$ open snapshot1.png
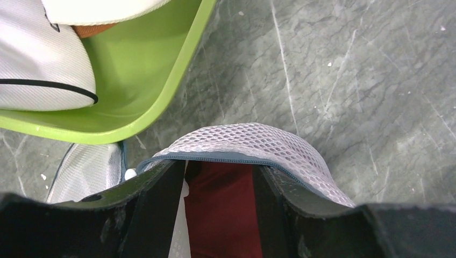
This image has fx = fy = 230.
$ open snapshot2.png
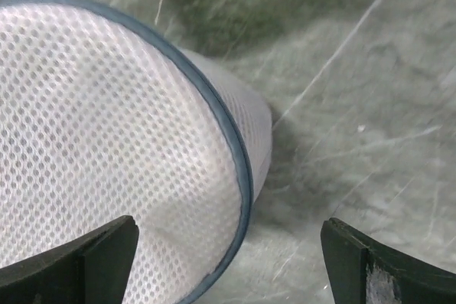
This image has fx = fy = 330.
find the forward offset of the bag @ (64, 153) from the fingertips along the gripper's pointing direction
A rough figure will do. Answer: Approx. 20 mm.
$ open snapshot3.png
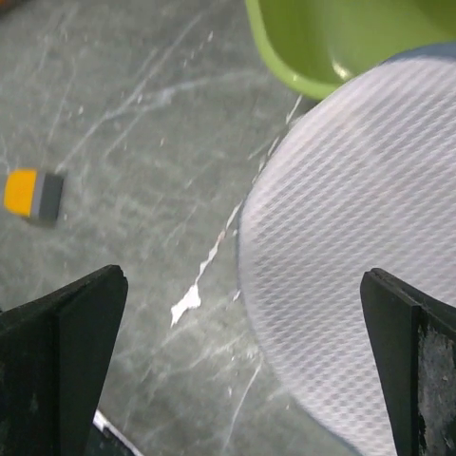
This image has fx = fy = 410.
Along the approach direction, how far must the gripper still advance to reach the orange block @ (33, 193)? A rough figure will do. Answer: Approx. 180 mm.
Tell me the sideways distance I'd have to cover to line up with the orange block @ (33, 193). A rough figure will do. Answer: 199 mm left.
